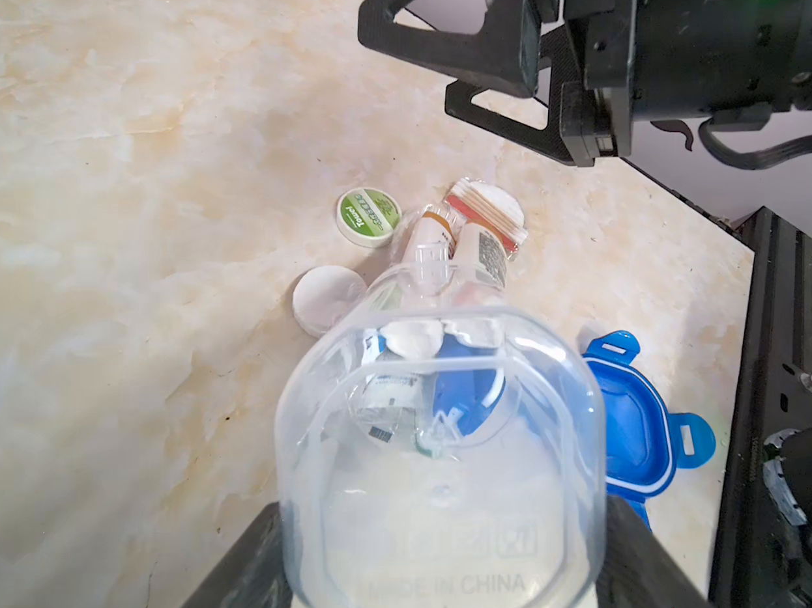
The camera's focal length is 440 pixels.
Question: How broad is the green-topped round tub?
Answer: Around 0.045 meters, I'd say.

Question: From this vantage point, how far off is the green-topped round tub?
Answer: Roughly 0.313 meters.

